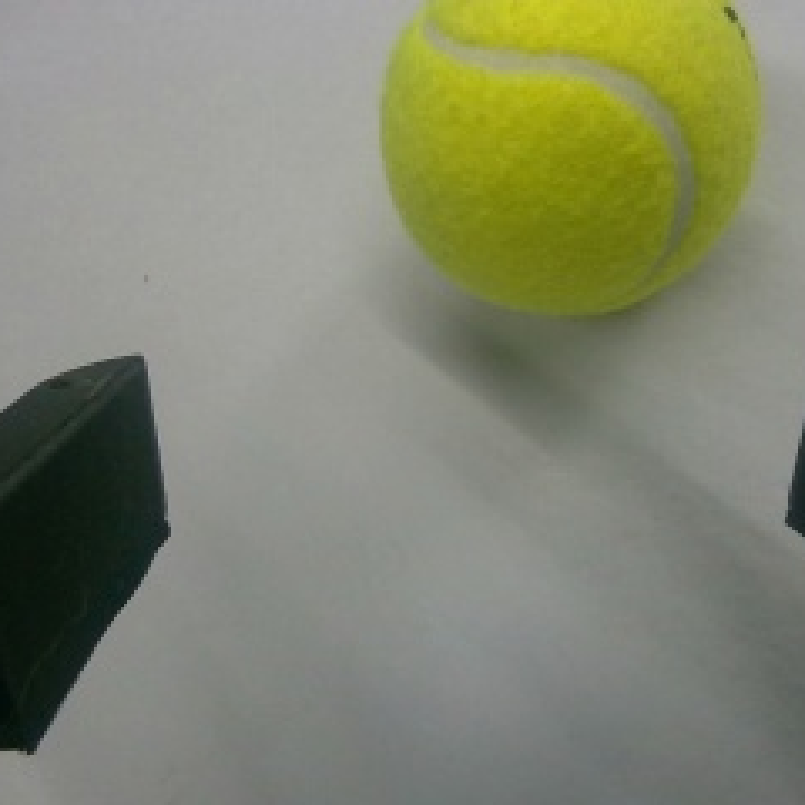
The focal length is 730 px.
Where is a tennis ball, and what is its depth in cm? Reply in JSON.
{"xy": [571, 109], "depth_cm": 10.1}
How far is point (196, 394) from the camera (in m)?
0.178
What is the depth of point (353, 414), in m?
0.162
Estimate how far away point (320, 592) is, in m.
0.148
